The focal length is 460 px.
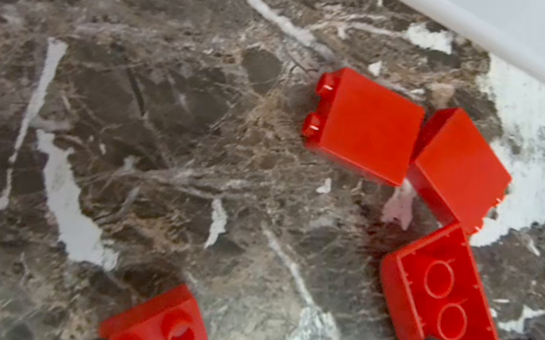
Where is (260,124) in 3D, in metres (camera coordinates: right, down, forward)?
(-0.005, -0.018, 0.182)

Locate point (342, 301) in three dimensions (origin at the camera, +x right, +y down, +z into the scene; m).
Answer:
(0.028, 0.048, 0.196)

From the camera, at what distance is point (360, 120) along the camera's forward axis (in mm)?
178

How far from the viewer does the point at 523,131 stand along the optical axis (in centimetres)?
22.3

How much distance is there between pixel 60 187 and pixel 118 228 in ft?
0.08

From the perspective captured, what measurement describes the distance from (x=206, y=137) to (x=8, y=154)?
0.07 metres

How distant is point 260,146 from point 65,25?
0.08m

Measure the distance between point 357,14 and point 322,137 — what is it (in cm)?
5.7

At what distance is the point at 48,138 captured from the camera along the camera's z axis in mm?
158

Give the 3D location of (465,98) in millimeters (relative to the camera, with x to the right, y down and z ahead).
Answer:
(88, -31, 212)

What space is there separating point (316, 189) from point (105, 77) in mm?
90

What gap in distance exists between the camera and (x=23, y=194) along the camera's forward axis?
0.16 meters

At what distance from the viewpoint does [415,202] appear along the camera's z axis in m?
0.20

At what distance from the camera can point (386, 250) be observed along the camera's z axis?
0.20 meters

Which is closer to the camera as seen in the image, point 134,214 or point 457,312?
point 134,214

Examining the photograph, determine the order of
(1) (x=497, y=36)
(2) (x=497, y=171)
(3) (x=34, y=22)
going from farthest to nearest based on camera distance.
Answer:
(2) (x=497, y=171), (1) (x=497, y=36), (3) (x=34, y=22)

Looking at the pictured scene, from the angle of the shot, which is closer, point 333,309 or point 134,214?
point 134,214

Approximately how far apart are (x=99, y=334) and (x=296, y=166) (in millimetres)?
88

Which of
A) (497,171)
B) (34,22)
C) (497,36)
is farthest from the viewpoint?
(497,171)

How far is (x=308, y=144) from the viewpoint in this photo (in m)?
0.18

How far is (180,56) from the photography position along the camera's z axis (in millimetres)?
171

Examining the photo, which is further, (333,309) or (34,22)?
(333,309)

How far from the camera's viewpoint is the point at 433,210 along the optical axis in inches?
8.14
